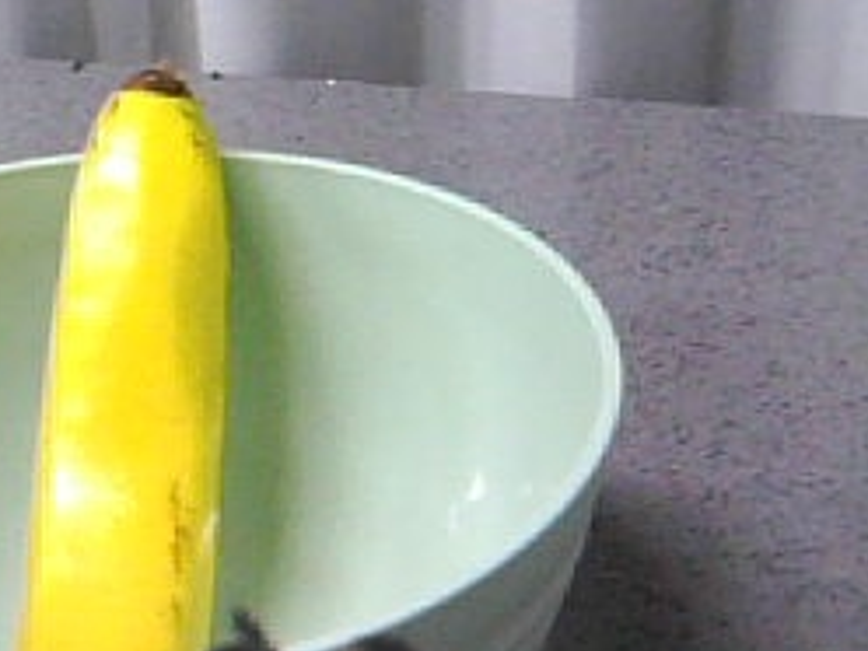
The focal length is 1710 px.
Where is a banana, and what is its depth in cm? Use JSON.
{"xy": [120, 586], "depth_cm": 34.0}
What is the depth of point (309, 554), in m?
0.40
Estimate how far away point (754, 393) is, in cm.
48.5
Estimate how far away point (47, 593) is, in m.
0.34
